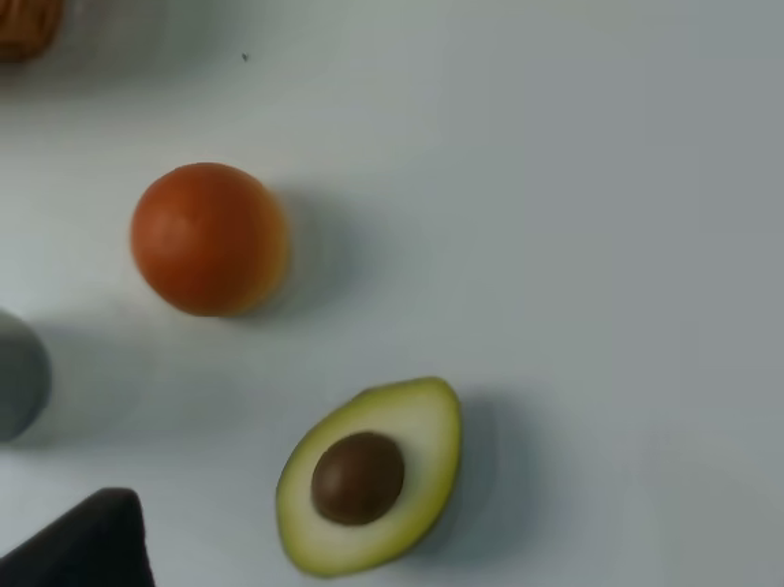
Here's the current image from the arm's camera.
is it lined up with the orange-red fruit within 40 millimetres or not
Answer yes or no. no
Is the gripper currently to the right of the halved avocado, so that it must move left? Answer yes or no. yes
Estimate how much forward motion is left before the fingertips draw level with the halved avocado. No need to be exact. 169 millimetres
